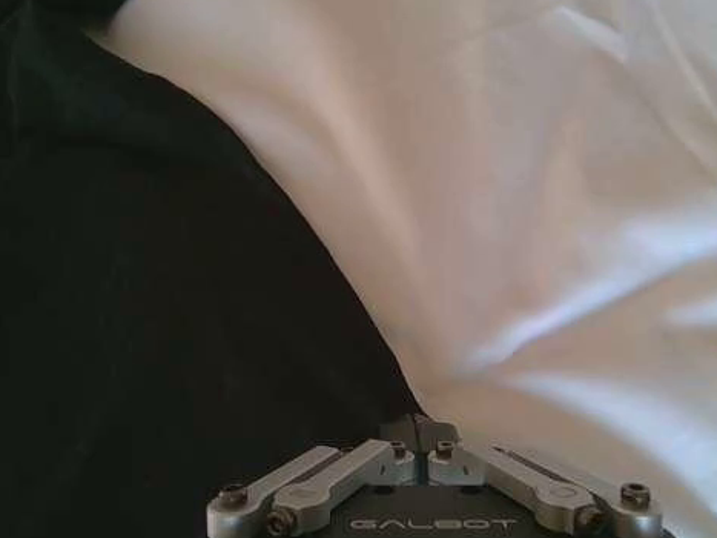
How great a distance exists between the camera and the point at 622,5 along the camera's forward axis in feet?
0.875

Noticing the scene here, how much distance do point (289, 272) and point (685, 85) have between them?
19.1cm

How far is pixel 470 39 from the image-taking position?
278 millimetres

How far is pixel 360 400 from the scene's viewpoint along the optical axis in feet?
0.802

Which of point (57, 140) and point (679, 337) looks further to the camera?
point (57, 140)

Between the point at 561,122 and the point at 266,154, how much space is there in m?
0.139

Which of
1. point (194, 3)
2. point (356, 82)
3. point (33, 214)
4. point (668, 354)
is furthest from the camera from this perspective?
point (194, 3)

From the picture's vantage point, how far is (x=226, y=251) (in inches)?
11.17

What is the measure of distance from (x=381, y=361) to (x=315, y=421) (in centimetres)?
3.7

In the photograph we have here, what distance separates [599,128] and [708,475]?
0.147 metres

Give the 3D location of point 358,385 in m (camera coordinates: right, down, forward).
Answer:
(0.000, 0.048, 0.248)

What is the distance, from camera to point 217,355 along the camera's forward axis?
0.265 meters

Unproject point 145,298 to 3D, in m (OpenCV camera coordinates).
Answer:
(-0.099, 0.014, 0.285)

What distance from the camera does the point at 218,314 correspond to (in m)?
0.272

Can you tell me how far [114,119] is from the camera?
1.059ft

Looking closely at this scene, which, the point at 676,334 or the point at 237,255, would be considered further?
the point at 237,255

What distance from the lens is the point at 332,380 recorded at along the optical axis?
0.250 m
